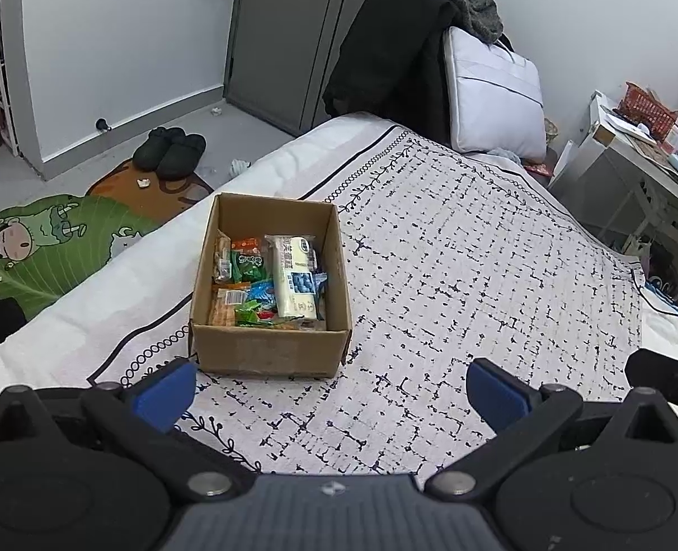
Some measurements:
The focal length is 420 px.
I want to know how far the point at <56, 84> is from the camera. 98.7 cm.
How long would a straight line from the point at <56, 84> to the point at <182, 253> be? 100.5 cm.
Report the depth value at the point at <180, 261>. 51.1 cm.
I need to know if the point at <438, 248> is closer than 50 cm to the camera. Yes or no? No.
